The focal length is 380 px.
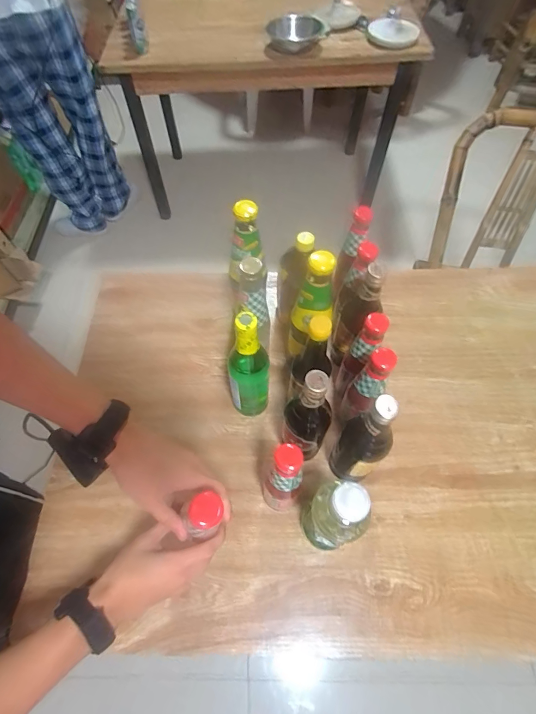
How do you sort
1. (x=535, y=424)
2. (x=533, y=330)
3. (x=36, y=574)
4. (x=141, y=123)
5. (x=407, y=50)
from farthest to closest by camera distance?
1. (x=141, y=123)
2. (x=407, y=50)
3. (x=533, y=330)
4. (x=535, y=424)
5. (x=36, y=574)

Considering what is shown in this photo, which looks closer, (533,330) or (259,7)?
(533,330)

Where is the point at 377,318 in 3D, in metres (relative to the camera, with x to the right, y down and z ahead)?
(0.150, -0.054, 0.545)

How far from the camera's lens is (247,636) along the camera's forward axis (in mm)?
526

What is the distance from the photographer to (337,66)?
4.623ft

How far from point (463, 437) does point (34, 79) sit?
5.702 feet

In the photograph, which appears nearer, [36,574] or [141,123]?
[36,574]

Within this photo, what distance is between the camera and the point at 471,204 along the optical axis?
6.365 ft

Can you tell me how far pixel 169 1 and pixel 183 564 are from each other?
219.3 cm

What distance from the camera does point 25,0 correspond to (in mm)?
1095

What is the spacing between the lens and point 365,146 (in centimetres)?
227.0

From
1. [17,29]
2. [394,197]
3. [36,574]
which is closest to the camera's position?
[36,574]

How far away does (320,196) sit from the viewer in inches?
88.62

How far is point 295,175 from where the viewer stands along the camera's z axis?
228.4cm

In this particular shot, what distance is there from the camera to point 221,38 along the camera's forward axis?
148.5 cm

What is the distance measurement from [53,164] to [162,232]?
726 mm

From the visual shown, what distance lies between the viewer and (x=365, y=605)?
54.7 centimetres

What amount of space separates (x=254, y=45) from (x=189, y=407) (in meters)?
1.379

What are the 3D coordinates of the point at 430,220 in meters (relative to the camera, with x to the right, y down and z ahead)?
(0.829, -0.704, 2.039)

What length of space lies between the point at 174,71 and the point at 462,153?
3.345ft

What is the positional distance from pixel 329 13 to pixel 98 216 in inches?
48.48

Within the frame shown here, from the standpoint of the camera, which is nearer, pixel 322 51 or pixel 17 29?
pixel 17 29

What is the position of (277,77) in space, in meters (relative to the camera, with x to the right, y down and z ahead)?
(0.029, -1.057, 1.473)
